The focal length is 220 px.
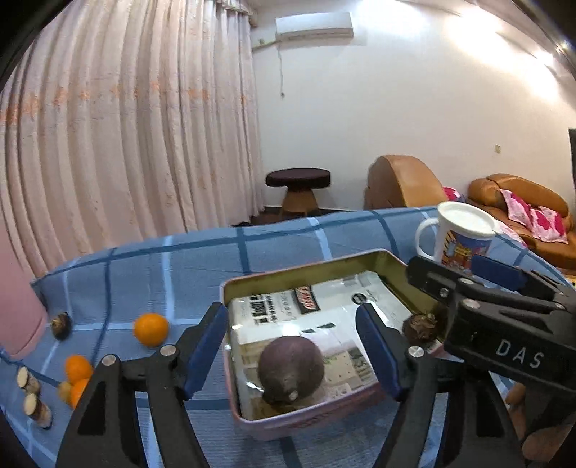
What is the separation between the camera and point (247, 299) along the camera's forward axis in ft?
0.793

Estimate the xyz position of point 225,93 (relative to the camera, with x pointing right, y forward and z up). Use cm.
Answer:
(-58.2, 157.1, 139.3)

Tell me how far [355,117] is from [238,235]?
2.294 meters

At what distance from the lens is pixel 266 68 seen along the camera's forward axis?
1871 millimetres

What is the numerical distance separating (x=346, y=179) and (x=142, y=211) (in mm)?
2049

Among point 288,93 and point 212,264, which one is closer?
point 212,264

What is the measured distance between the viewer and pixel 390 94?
5.627 feet

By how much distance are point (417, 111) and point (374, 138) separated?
0.604 metres

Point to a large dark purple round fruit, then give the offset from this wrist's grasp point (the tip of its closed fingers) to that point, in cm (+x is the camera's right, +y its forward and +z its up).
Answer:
[289, 367], offset (0.0, -0.4, -4.1)

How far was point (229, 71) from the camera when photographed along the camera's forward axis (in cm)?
150.8

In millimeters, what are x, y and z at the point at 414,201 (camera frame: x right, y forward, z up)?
(636, 991, 240)

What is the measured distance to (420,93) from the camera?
1594 millimetres

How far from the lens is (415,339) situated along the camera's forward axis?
17.1cm

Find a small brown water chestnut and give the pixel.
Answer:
(419, 329)

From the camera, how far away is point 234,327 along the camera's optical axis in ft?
0.720

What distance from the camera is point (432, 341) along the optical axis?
0.543 feet

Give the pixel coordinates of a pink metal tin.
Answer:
(252,419)

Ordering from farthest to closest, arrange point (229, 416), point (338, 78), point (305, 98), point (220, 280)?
point (305, 98) > point (338, 78) > point (220, 280) > point (229, 416)

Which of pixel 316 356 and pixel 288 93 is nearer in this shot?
pixel 316 356

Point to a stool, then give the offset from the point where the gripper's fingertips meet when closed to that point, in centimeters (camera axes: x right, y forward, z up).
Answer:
(297,191), offset (7.4, 188.2, 56.2)

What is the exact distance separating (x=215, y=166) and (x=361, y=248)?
1.696 meters
